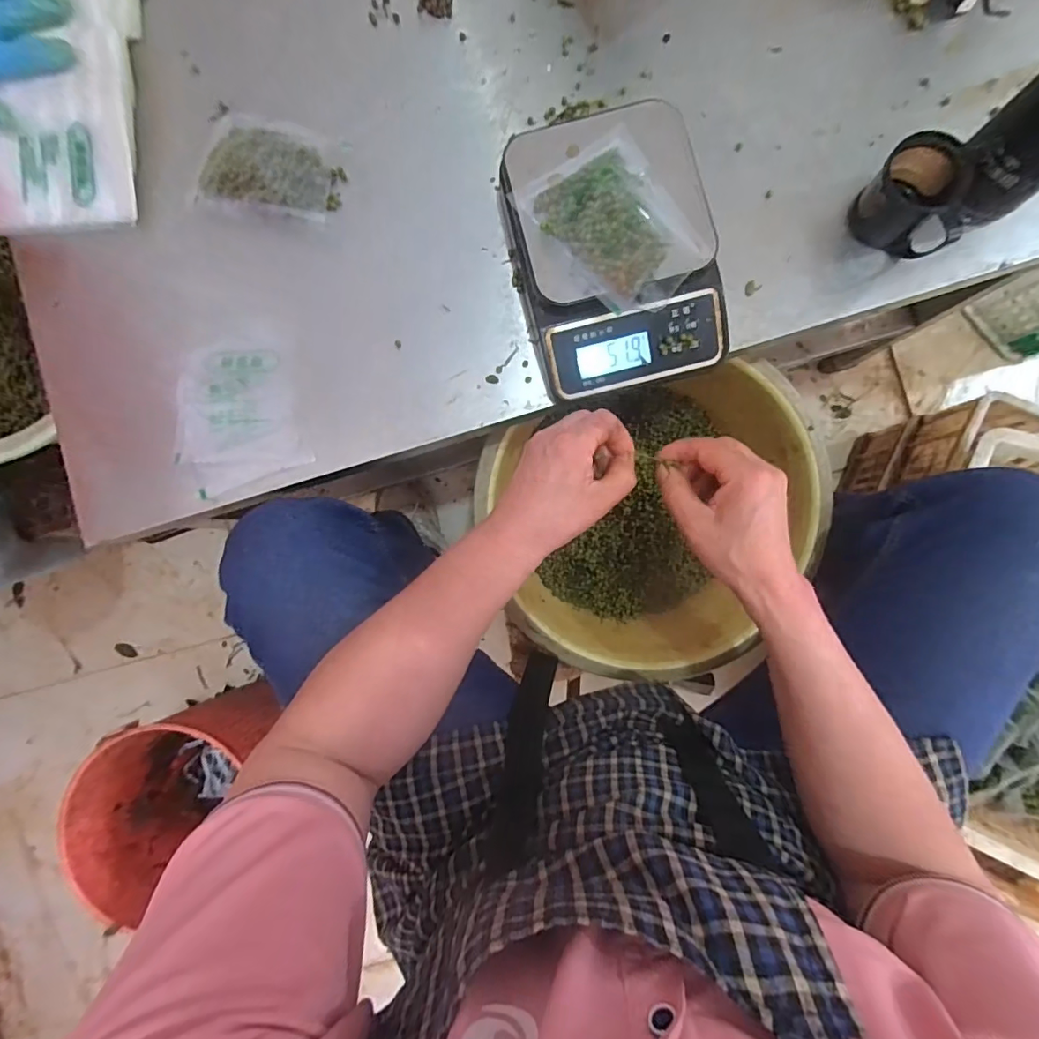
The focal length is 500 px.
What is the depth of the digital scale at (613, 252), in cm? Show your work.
Endpoints: (582, 117), (648, 383)
Real size ≈ 22.4 cm
Size in pixels = √((648 − 582)² + (383 − 117)²) = 274 px
Depth = focal length × real size ÷ size in pixels = 500 × 22.4 ÷ 274 = 40.9 cm
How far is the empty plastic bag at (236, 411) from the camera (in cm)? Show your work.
Endpoints: (221, 344), (220, 499)
Real size ≈ 14.0 cm
Size in pixels = √((221 − 220)² + (499 − 344)²) = 155 px
Depth = focal length × real size ÷ size in pixels = 500 × 14.0 ÷ 155 = 45.2 cm
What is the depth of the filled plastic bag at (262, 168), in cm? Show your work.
Endpoints: (204, 155), (347, 182)
Real size ≈ 12.9 cm
Size in pixels = √((347 − 204)² + (182 − 155)²) = 146 px
Depth = focal length × real size ÷ size in pixels = 500 × 12.9 ÷ 146 = 44.2 cm
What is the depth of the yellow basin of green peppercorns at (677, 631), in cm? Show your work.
Endpoints: (507, 608), (832, 510)
Real size ≈ 39.0 cm
Size in pixels = √((832 − 507)² + (608 − 510)²) = 339 px
Depth = focal length × real size ÷ size in pixels = 500 × 39.0 ÷ 339 = 57.5 cm
